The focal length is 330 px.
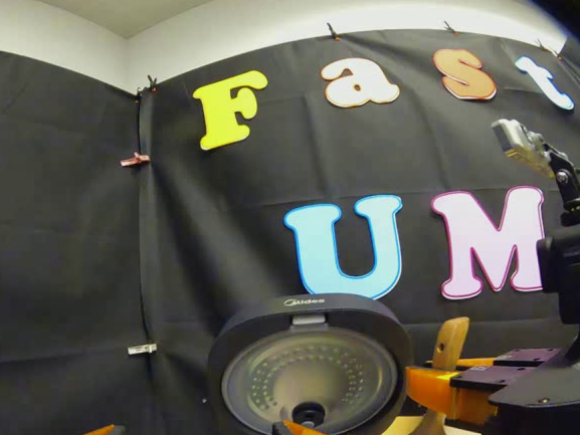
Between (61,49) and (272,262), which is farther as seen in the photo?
(61,49)

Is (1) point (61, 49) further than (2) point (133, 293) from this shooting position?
Yes

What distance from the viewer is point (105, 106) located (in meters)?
1.038

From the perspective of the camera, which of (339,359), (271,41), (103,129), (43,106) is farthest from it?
(271,41)

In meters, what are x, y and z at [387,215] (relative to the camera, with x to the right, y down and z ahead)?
(0.274, -0.016, 0.872)

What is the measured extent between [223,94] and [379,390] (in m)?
1.123

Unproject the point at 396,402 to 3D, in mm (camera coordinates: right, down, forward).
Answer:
(148, 233, 314)

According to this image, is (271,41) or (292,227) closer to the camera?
(292,227)

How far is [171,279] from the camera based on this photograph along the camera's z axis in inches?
38.46

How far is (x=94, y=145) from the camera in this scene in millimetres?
941

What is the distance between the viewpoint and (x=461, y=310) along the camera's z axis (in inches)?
29.67

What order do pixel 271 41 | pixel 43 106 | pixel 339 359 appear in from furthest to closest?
pixel 271 41
pixel 43 106
pixel 339 359

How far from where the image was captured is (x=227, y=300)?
90.2 cm

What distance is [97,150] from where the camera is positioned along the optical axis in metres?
0.943

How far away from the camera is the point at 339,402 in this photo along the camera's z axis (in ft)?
1.112

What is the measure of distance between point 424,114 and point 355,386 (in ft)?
2.971

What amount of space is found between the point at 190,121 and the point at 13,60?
717mm

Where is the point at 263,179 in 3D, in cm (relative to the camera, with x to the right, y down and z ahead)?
(-7.4, -13.1, 97.0)

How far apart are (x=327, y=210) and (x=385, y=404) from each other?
0.646 m

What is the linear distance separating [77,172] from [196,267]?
52.2 centimetres

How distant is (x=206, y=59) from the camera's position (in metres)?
1.221

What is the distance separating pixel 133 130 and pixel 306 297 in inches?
45.55

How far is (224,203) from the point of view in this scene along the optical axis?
99.7 centimetres
